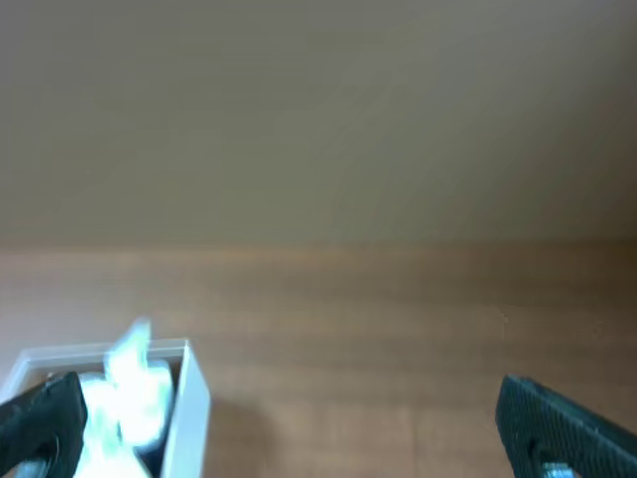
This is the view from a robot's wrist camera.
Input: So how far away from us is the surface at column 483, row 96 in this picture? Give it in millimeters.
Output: 551 mm
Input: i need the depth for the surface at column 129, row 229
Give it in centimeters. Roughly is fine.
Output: 72 cm
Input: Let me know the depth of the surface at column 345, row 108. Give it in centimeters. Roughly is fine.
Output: 57 cm
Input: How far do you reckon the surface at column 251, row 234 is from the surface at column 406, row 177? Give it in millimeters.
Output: 267 mm
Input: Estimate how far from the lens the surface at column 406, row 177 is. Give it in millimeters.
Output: 635 mm
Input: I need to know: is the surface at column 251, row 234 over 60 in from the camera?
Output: no
